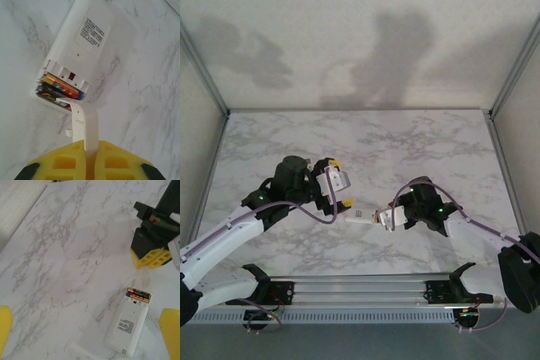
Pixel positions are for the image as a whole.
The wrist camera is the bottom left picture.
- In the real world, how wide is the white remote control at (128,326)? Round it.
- 0.06 metres, roughly.
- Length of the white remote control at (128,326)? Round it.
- I'd put the white remote control at (128,326) at 0.12 metres.
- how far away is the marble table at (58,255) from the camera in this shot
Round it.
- 0.45 metres from the camera.
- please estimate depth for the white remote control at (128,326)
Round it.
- Estimated at 0.27 metres.
